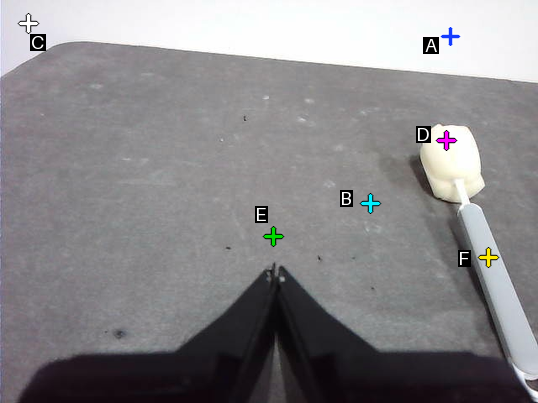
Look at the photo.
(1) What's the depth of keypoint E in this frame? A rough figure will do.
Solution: 31 centimeters
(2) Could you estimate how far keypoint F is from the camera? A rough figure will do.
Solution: 29 centimeters
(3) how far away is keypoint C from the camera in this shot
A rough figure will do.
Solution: 66 centimeters
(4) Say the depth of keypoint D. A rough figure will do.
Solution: 38 centimeters
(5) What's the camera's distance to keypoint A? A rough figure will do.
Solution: 69 centimeters
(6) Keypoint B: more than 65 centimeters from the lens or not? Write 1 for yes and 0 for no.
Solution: 0
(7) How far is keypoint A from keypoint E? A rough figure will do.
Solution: 59 centimeters
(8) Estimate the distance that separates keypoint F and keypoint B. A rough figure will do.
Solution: 11 centimeters
